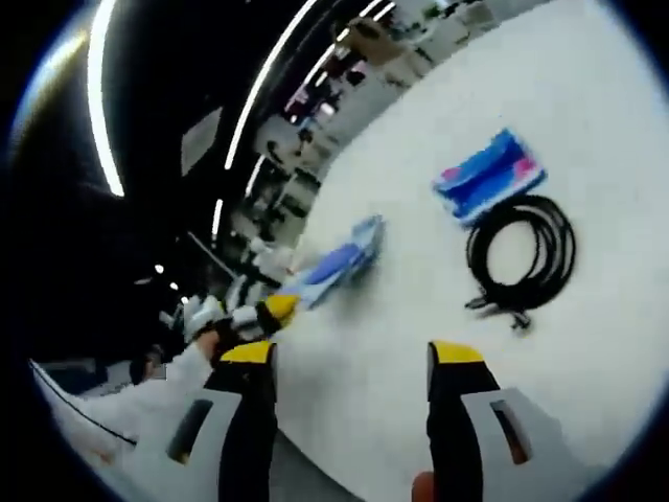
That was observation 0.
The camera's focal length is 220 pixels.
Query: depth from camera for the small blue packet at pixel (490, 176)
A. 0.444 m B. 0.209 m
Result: B
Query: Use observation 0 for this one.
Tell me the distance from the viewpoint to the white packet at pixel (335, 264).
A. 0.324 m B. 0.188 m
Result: A
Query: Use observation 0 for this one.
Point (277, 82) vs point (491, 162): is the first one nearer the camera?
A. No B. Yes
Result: A
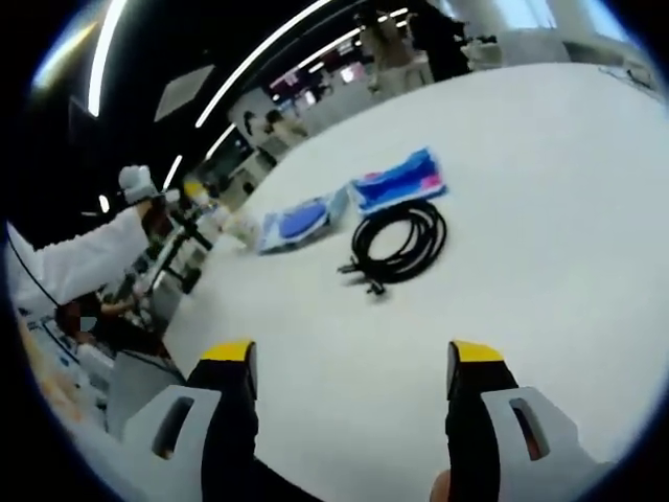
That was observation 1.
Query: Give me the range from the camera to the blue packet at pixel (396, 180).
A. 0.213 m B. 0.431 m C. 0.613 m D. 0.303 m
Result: D
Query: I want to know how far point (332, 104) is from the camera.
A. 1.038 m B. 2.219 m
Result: A
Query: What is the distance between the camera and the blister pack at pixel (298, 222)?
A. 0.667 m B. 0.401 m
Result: B
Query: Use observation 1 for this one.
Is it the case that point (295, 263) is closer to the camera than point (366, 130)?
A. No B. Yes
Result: B
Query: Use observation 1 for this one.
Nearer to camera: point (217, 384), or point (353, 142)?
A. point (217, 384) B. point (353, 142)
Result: A
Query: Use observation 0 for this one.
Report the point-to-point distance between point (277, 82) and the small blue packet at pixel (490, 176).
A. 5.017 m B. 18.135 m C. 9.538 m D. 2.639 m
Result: A
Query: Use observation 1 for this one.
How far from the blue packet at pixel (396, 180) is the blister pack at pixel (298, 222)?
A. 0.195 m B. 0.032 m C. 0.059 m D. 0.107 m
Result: A
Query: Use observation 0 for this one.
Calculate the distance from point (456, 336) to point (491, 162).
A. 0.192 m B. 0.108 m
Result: A
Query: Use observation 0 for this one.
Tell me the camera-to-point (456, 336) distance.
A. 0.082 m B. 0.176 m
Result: B
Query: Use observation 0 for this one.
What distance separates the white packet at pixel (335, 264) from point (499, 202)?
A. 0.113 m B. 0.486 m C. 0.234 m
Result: C
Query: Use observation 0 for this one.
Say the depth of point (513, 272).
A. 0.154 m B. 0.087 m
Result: A
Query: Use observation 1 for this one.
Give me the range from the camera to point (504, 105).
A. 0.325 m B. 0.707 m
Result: A
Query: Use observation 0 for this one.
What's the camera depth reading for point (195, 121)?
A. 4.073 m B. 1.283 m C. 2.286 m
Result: C
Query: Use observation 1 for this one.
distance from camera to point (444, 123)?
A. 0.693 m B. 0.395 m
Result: B
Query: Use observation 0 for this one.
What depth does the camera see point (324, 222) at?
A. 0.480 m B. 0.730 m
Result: B
